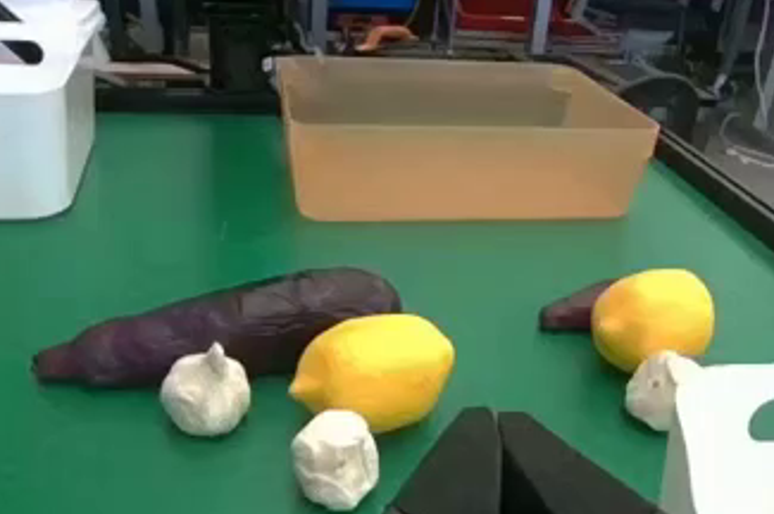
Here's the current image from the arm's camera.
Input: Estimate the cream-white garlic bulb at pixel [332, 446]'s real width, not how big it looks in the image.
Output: About 3.2 cm across.
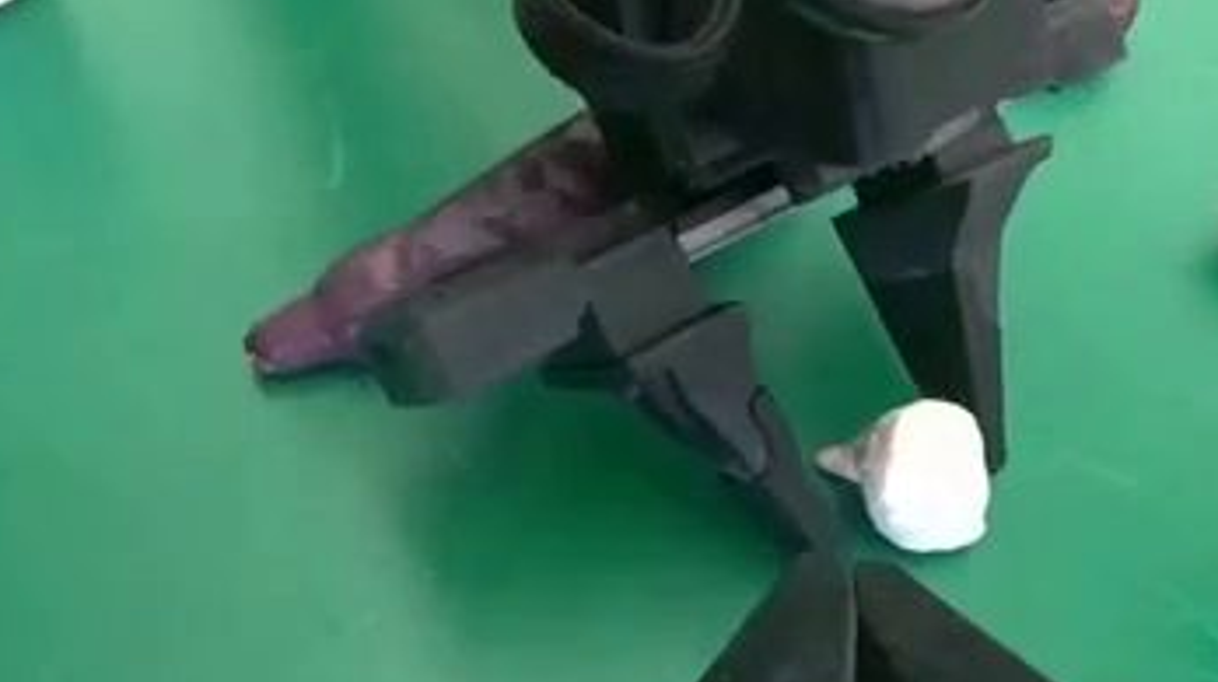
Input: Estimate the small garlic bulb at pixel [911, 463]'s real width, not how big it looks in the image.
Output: About 2.9 cm across.
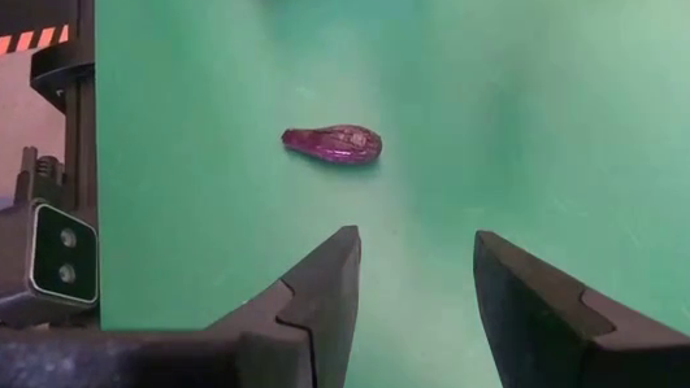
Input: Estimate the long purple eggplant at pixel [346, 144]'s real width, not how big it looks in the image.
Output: About 2.1 cm across.
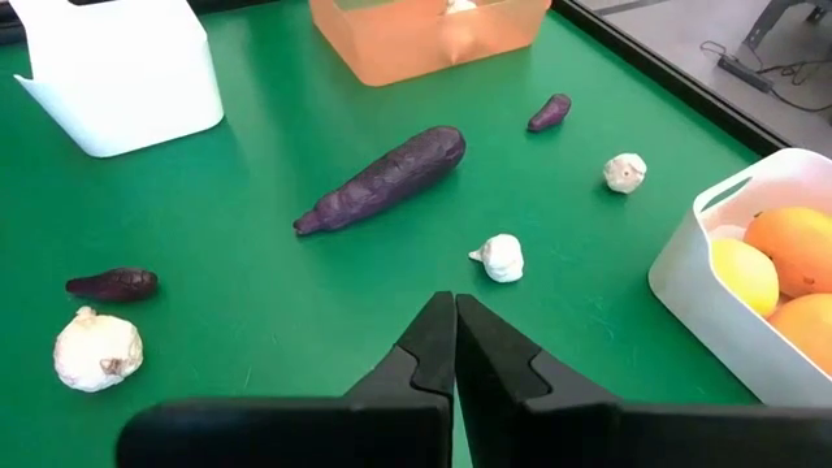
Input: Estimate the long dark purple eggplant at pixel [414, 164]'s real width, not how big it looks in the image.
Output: About 3.5 cm across.
